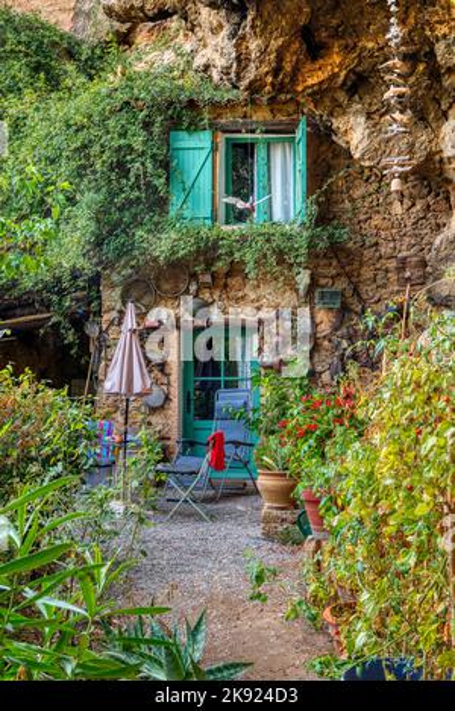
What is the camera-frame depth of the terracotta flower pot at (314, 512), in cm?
461.7
